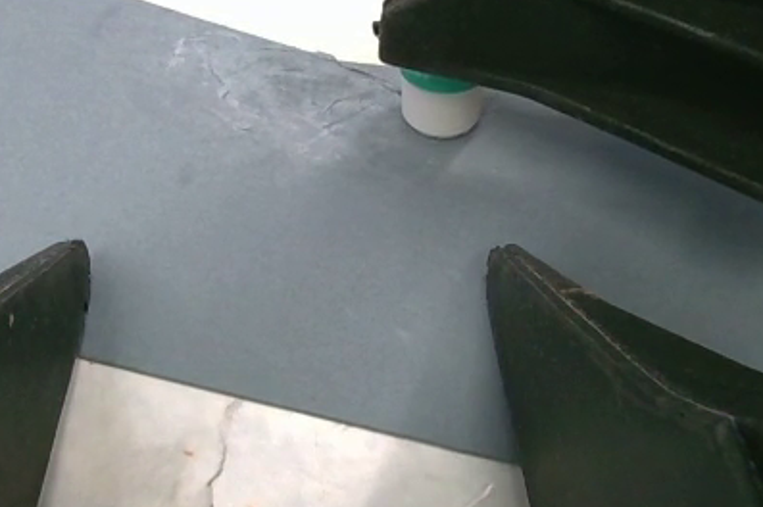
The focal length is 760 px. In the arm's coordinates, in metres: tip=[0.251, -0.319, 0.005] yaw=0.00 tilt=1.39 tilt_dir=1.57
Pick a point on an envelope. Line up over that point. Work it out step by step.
Envelope: at (287, 244)
Where the gripper would land: (285, 272)
Offset right in the image: about 0.000 m
Offset up in the image: about 0.006 m
Image right, in the arm's axes = (cos(yaw), sin(yaw)) = (cos(0.00), sin(0.00)) = (1.000, 0.000)
Image up, in the arm's axes = (-sin(yaw), cos(yaw)) = (0.000, 1.000)
Move = offset right * image right + offset up * image up = 0.000 * (1.000, 0.000) + 0.006 * (0.000, 1.000) = (0.000, 0.006) m
Target = tip + move = (0.251, -0.319) + (0.000, 0.006) = (0.251, -0.313) m
Distance to move = sqrt(0.000^2 + 0.006^2) = 0.006 m
Lined up before moving (within 0.02 m)? 0.006 < 0.02, so yes
